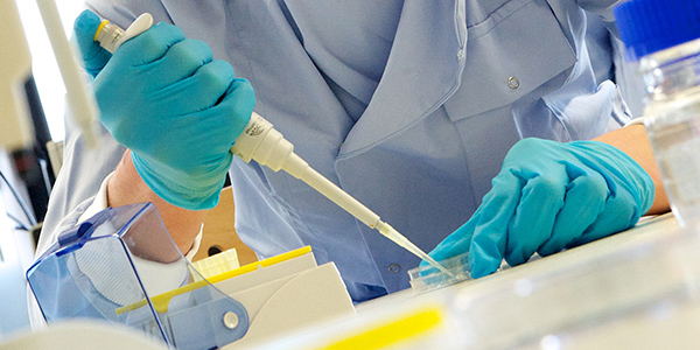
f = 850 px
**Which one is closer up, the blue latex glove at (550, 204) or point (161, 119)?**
the blue latex glove at (550, 204)

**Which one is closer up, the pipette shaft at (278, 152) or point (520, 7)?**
the pipette shaft at (278, 152)

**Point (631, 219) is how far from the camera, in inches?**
about 19.5 inches

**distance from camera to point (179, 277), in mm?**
about 547 millimetres

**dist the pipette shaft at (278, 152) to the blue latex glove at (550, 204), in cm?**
about 17.8 centimetres

